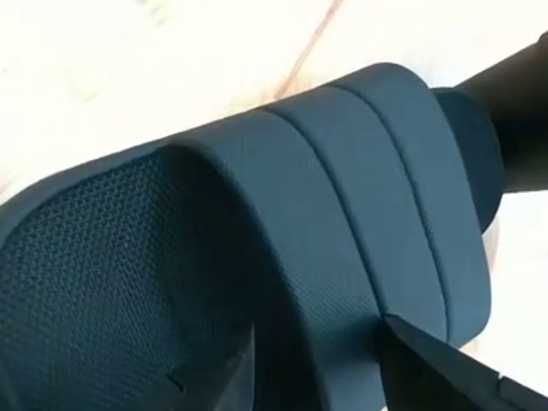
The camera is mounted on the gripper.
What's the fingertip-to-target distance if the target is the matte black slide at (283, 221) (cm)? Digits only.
2.8

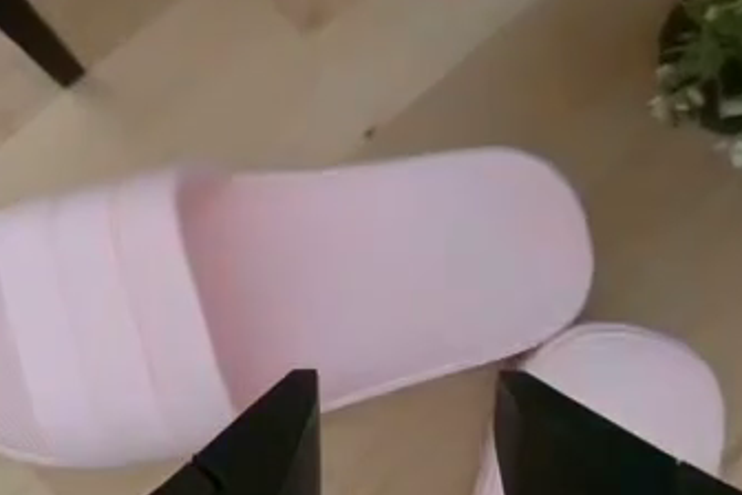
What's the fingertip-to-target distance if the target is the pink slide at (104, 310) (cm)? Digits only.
13.8

